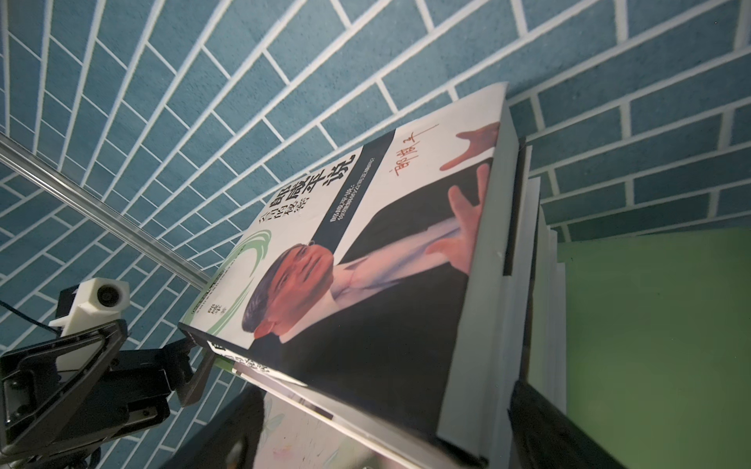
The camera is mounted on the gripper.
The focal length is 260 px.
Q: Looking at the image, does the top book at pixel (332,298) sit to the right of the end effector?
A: no
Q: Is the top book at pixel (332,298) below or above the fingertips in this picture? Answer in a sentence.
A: The top book at pixel (332,298) appears above the fingertips in the picture.
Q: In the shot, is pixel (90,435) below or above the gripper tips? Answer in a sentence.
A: In the shot, pixel (90,435) is below the gripper tips.
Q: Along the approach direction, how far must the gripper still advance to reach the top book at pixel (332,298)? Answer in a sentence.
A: The top book at pixel (332,298) lies ahead of the gripper tips, along the gripper axis, by 46 millimetres.
